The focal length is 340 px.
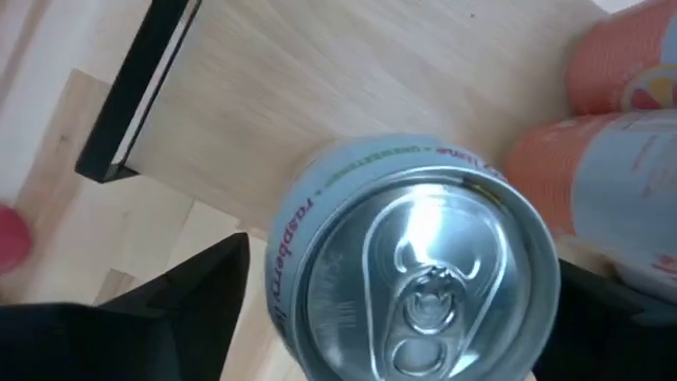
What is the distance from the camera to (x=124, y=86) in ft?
0.432

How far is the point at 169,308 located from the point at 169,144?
127 millimetres

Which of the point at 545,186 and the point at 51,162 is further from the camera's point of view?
the point at 51,162

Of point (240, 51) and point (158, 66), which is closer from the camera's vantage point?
point (158, 66)

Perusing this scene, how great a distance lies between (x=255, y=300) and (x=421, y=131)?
0.244 meters

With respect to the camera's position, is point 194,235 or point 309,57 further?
point 194,235

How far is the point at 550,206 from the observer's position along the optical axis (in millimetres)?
155

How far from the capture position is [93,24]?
11.35 inches

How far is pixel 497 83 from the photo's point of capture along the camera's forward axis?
0.190 m

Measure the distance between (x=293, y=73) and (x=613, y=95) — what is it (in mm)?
155

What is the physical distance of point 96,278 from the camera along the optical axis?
0.313 meters

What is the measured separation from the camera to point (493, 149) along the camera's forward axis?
196mm

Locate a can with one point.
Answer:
(412, 277)

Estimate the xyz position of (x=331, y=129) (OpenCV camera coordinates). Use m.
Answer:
(-0.005, -0.033, 0.180)

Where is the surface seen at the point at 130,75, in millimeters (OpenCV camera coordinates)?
(-81, -45, 132)

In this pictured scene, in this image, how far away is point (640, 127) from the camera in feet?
0.413

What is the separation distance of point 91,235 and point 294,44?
270 millimetres

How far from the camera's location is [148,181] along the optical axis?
1.020 feet
